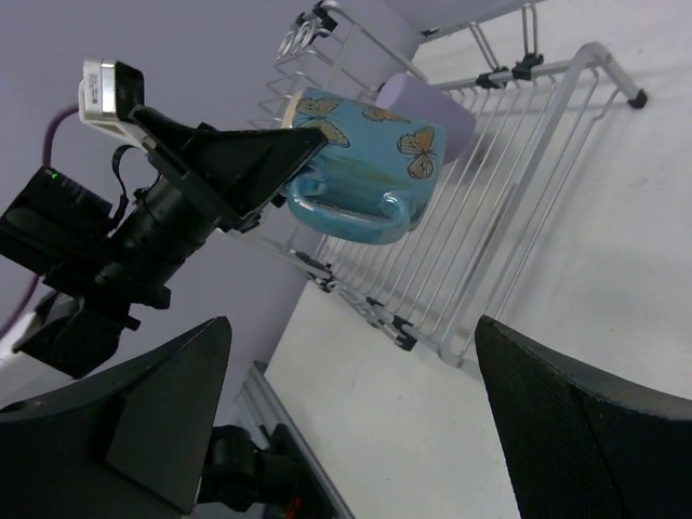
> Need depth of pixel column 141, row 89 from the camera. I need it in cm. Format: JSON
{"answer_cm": 31.8}
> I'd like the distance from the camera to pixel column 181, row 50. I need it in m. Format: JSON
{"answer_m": 0.660}
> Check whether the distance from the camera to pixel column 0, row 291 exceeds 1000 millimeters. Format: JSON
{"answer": false}
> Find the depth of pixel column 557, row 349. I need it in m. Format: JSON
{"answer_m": 0.373}
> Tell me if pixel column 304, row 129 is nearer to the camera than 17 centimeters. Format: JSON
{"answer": false}
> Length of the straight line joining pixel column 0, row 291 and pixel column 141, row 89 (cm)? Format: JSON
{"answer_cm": 49.0}
